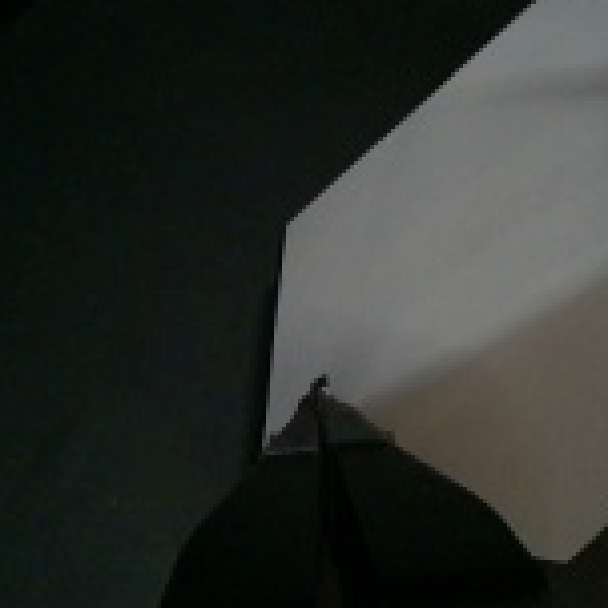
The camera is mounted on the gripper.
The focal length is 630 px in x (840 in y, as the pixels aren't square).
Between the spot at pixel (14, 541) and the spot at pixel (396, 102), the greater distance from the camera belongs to the spot at pixel (396, 102).
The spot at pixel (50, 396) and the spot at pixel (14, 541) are 3.8 centimeters apart.
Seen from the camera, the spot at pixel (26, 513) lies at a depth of 19.4 centimeters.
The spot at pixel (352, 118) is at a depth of 29.0 centimeters.
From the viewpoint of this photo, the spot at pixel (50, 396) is 21.2 centimeters away.
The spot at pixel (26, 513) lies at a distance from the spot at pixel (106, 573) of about 2.9 centimeters.
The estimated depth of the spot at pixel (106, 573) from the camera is 19.1 centimeters.
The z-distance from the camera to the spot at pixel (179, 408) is 21.7 centimeters.
